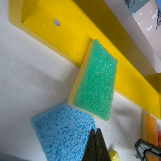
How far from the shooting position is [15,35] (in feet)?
0.430

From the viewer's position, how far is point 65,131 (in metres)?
0.128

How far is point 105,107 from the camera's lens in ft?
0.490

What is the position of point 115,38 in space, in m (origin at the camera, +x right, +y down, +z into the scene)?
(0.093, -0.106, 0.238)

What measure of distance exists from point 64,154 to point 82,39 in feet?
0.547

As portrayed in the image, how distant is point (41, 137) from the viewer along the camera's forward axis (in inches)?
4.52

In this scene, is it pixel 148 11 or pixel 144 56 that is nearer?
pixel 144 56

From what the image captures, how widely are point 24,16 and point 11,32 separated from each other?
0.025 metres

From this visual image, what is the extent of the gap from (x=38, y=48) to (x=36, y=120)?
8.8 centimetres

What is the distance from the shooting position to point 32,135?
4.84 inches

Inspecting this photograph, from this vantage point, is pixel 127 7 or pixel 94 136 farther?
pixel 127 7

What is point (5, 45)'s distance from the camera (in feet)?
0.406

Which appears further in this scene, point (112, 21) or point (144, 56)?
point (144, 56)

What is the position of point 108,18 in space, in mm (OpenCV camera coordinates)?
(76, -152, 236)

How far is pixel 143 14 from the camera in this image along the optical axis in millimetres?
393

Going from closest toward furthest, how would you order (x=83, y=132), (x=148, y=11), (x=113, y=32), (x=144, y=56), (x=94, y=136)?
(x=94, y=136) → (x=83, y=132) → (x=113, y=32) → (x=144, y=56) → (x=148, y=11)

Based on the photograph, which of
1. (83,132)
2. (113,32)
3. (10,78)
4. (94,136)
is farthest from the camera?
(113,32)

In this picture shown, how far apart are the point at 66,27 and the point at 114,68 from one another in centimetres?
11.1

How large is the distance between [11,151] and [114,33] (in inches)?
11.01

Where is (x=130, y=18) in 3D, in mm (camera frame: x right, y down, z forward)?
(210, -242, 358)

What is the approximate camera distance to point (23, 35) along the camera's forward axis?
0.445ft

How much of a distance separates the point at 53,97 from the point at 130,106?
214 mm

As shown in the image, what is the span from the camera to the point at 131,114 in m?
0.243
